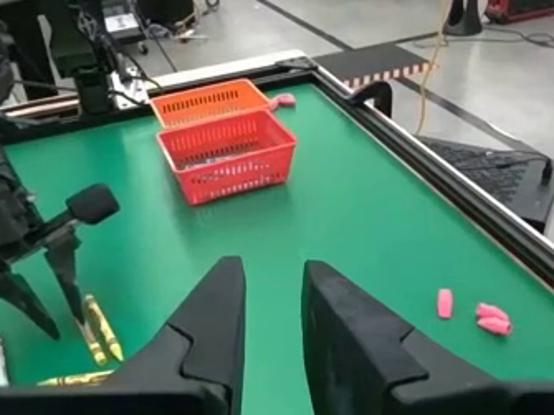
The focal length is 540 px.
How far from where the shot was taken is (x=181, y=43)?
3.439 m

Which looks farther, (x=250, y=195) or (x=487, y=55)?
(x=487, y=55)

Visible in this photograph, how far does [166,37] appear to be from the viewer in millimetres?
3570

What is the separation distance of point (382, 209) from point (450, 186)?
0.262ft

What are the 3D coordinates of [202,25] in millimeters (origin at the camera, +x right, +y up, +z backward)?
(-534, 1295, -3747)

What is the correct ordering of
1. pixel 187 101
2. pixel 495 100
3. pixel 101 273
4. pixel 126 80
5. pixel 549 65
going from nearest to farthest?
pixel 101 273, pixel 187 101, pixel 126 80, pixel 495 100, pixel 549 65

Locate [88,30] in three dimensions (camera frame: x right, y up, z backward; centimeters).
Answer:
(-27.7, 26.0, -75.6)

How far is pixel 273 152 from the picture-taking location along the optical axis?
2.063 feet

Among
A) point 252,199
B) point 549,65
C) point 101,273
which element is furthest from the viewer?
point 549,65

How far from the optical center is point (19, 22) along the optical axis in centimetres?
109.7

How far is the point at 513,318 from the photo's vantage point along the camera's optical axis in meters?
0.474

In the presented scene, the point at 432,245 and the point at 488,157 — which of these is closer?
the point at 432,245

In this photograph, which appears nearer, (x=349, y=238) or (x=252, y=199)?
(x=349, y=238)

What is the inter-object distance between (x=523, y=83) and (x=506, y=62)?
0.286 m

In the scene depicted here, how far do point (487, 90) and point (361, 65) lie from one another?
2.125 ft

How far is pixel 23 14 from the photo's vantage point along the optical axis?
3.605ft

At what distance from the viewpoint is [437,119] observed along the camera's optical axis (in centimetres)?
252.4

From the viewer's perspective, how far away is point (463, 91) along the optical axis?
275.6 centimetres

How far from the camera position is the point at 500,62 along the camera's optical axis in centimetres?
304.3

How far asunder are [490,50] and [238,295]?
3456mm

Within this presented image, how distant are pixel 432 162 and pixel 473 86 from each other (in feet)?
7.771

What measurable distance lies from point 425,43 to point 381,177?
9.230ft

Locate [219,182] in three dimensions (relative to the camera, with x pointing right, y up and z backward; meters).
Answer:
(-0.069, 0.029, -0.628)
